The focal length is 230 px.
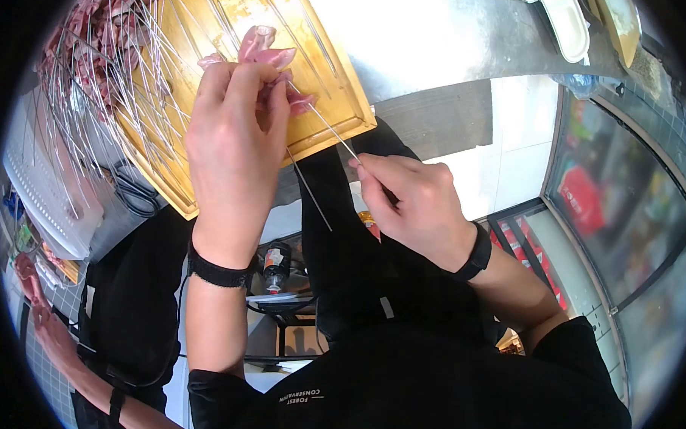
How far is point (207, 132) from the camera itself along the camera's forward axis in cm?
11.0

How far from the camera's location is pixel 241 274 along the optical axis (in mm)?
176

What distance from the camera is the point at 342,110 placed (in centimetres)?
19.9

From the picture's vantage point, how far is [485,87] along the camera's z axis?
2.797ft

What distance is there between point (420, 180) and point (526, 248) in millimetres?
1694

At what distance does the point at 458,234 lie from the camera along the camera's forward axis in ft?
0.64

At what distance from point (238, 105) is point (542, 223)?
202.1 centimetres

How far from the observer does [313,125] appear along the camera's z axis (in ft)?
0.68

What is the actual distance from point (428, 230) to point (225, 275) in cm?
17.1

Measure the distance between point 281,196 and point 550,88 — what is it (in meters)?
1.71

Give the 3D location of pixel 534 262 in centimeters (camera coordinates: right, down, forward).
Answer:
(132.8, 32.9, 118.2)

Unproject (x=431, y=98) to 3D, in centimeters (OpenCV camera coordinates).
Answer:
(39.7, -53.1, 91.0)

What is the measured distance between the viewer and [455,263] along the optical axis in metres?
0.21

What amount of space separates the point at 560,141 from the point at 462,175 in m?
0.78

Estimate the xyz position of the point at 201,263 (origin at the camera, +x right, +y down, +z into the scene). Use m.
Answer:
(-0.114, 0.039, 0.159)

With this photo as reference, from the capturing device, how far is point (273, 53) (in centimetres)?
14.8

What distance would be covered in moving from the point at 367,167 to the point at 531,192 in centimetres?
183.3

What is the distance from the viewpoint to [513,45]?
0.15m
